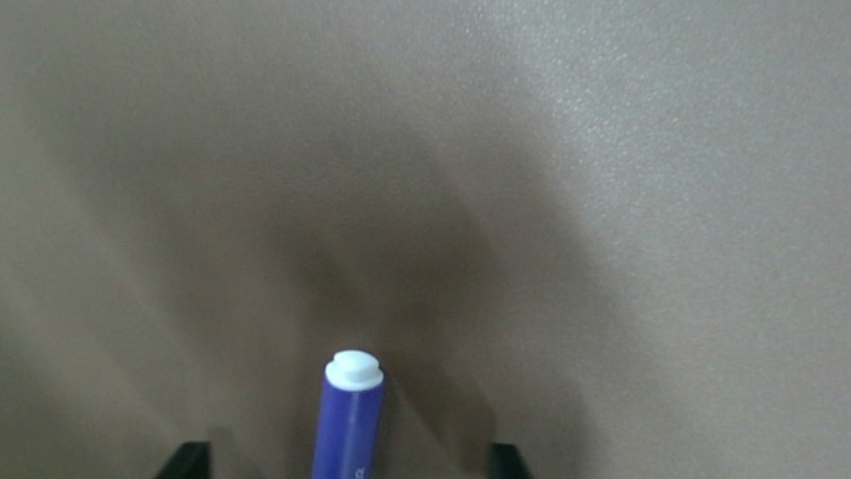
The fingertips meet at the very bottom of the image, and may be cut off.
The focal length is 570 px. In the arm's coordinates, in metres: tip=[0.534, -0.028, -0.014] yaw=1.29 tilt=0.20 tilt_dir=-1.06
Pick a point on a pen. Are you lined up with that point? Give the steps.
Pen: pixel (346, 472)
Going straight down, the gripper lands at: (348, 465)
Offset right in the picture ~ 0.003 m
Offset up in the picture ~ 0.007 m
Picture right, in the arm's axes = (cos(yaw), sin(yaw)) = (cos(1.29), sin(1.29)) = (0.277, 0.961)
Picture up, in the arm's axes = (-sin(yaw), cos(yaw)) = (-0.961, 0.277)
Move = offset right * picture right + offset up * picture up = 0.003 * (0.277, 0.961) + 0.007 * (-0.961, 0.277) = (-0.006, 0.005) m
Target = tip + move = (0.534, -0.028) + (-0.006, 0.005) = (0.528, -0.023) m
Length of the move = sqrt((-0.006)**2 + 0.005**2) = 0.008 m
Lined up (within 0.02 m)? 0.008 < 0.02, so yes
